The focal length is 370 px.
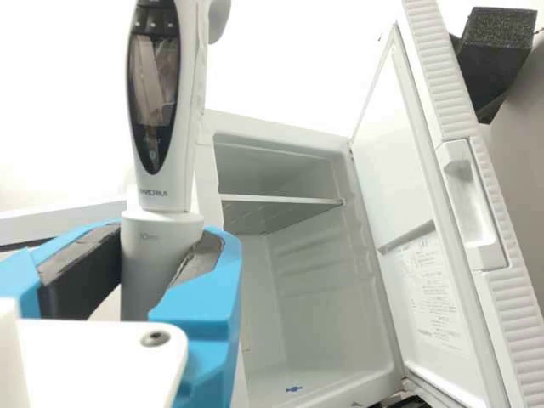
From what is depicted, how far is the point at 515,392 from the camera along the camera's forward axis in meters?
0.269

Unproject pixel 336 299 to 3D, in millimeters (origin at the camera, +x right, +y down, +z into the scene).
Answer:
(109, 172, 664)

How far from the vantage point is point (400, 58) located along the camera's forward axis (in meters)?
0.376

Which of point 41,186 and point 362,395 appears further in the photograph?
point 41,186

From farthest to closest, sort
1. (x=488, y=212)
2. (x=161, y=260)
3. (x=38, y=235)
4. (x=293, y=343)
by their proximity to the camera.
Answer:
(x=293, y=343) > (x=38, y=235) > (x=488, y=212) > (x=161, y=260)

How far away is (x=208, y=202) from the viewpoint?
466mm

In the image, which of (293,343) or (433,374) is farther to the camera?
(293,343)

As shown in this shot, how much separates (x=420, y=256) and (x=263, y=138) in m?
0.271

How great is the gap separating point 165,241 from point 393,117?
38.1cm

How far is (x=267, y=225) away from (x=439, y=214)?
439 mm

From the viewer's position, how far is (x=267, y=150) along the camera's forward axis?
0.585 meters

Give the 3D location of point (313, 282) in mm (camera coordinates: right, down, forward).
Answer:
(73, 153, 715)

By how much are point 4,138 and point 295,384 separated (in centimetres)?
95.7

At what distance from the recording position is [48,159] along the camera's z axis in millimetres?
976

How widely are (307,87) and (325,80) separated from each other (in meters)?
0.042

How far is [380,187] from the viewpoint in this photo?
540 millimetres

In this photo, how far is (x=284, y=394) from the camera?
51.6 cm

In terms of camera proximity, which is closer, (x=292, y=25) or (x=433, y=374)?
(x=433, y=374)

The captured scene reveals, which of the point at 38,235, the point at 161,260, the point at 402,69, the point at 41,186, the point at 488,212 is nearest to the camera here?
the point at 161,260

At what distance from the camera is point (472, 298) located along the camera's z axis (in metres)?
0.311

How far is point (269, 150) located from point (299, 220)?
21.2 cm

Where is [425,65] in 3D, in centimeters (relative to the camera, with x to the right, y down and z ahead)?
(13.6, -12.6, 34.0)

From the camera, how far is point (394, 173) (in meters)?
0.471
